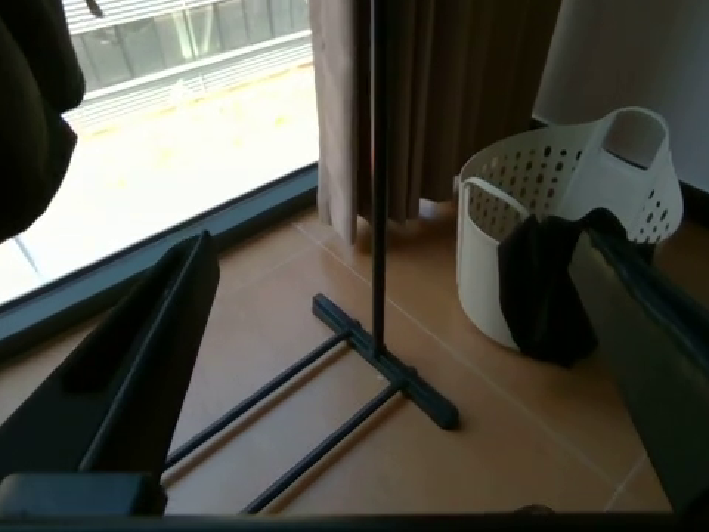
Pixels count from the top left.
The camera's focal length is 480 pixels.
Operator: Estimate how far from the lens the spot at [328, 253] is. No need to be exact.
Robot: About 124 cm
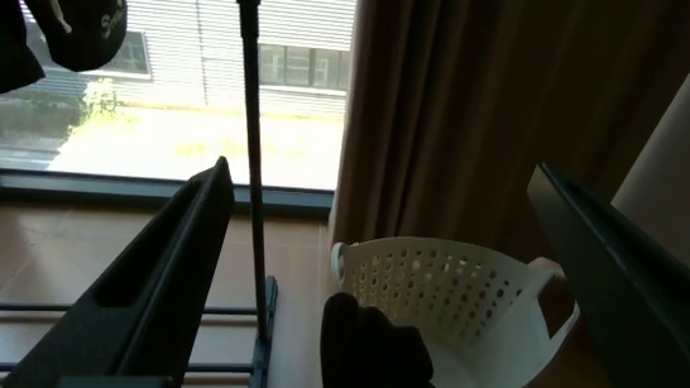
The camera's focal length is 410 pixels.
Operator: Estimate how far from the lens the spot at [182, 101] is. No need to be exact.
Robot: About 136 cm
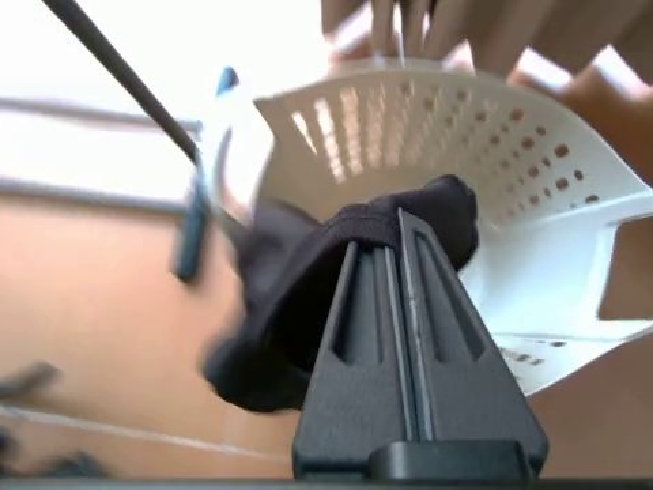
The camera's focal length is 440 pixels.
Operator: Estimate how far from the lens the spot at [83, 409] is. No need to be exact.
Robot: About 72 cm
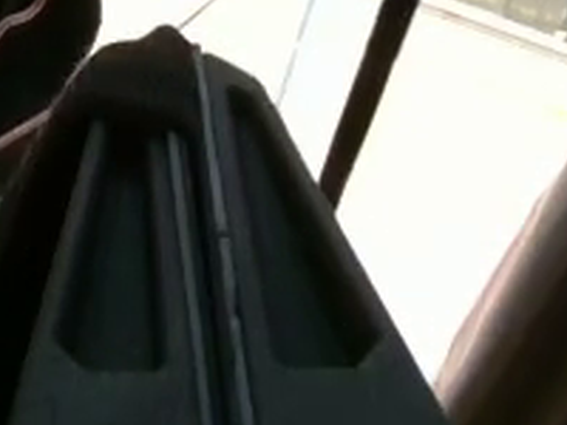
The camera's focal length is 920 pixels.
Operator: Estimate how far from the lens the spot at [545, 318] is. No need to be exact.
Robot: About 98 cm
